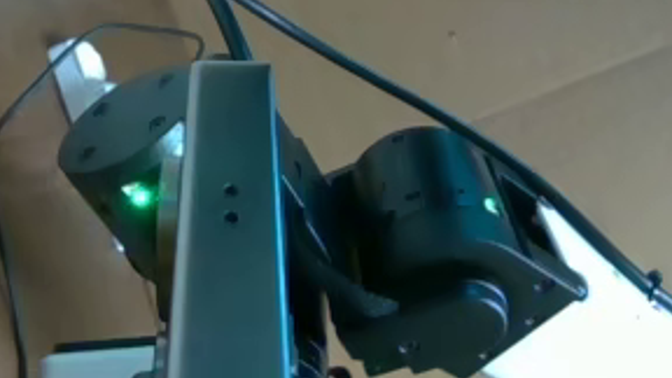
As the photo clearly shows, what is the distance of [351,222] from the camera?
11.72 inches

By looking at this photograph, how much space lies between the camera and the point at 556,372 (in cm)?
29.9

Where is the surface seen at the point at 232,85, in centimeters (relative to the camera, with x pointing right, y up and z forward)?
(-1.5, 1.5, 11.0)

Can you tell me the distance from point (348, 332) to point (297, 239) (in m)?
0.036

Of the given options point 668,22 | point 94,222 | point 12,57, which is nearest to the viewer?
point 12,57

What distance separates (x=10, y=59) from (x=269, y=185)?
1.974 ft

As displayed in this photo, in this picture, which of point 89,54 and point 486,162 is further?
point 89,54

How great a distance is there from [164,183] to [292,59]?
2.809 ft

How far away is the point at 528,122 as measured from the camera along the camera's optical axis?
102.4 cm

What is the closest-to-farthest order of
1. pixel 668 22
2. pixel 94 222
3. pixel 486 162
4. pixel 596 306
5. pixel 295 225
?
pixel 295 225 → pixel 596 306 → pixel 486 162 → pixel 94 222 → pixel 668 22

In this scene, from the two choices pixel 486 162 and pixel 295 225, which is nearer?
pixel 295 225

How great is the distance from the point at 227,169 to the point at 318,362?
7.29 inches

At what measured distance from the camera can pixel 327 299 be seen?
0.864 ft

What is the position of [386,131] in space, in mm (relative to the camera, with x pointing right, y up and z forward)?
(64, 79, 1047)

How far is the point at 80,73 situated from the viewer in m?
0.678

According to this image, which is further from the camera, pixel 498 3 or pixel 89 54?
pixel 498 3

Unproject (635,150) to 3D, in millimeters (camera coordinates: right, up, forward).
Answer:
(372, 50, 1004)

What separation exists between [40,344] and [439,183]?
0.371 m

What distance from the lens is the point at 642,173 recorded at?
1.005 meters

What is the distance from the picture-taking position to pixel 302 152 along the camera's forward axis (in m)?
0.299

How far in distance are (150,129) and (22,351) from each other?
0.327 m

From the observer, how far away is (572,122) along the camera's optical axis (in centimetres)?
101.4

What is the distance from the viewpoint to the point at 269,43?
1.085 metres
